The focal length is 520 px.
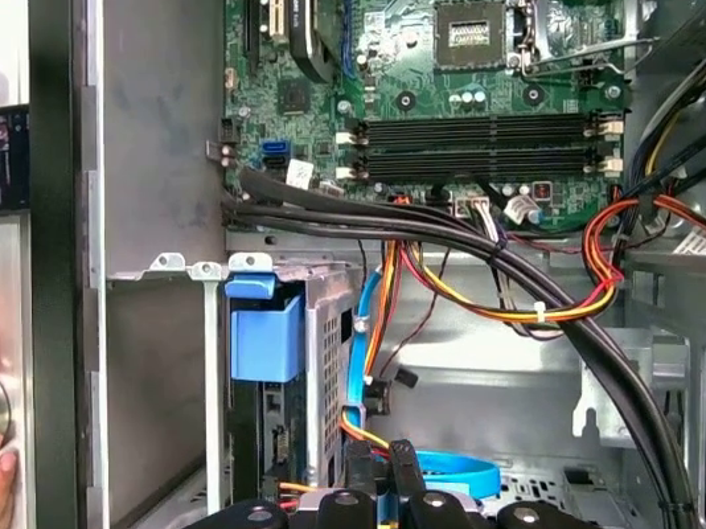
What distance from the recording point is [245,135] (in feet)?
1.117

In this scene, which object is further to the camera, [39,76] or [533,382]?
[533,382]

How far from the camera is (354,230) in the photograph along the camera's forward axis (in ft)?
0.848

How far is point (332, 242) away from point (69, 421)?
0.619ft

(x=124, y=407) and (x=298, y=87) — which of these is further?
(x=298, y=87)

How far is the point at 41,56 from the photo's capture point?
19.0cm

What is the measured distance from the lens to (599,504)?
288mm

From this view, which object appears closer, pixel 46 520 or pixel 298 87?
pixel 46 520

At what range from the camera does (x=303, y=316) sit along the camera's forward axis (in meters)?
0.206

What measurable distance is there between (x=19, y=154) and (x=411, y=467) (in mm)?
382

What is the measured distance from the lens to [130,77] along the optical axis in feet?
0.820

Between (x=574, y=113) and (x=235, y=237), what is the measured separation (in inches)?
8.85

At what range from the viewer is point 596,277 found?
0.259 m

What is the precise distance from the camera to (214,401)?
202mm

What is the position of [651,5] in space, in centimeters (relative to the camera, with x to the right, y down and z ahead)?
(15.3, -13.3, 26.4)

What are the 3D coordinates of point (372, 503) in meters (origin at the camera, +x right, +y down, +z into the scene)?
(0.004, 0.051, 0.113)

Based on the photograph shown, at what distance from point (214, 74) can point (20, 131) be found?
16.5 centimetres

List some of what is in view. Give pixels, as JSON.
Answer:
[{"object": "blue flat cable", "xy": [455, 475]}]
